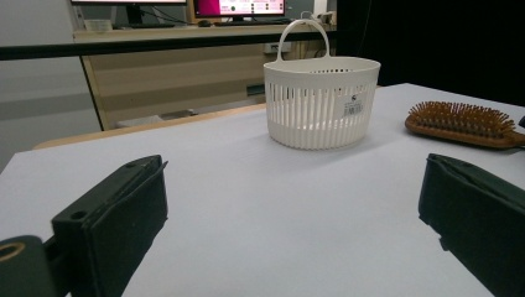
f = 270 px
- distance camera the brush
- ~35.9 cm.
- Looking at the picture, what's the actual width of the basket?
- ~14.2 cm.
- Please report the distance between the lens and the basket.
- ~31.9 cm.
